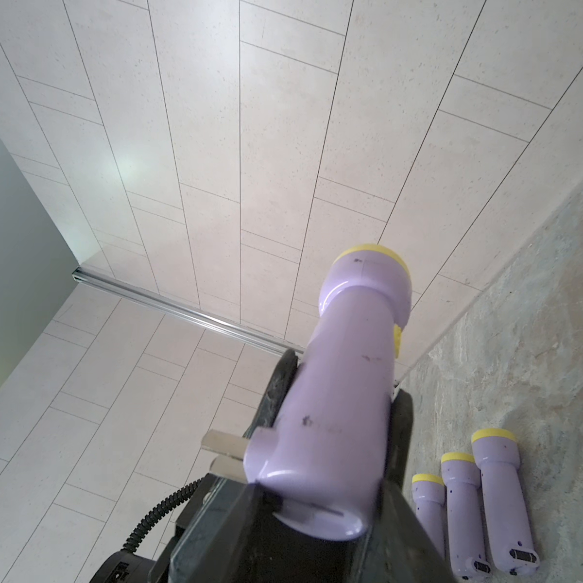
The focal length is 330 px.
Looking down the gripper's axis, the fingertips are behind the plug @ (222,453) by 1.2 centimetres.
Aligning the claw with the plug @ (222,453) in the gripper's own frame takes 3.1 centimetres left and 0.2 centimetres up.
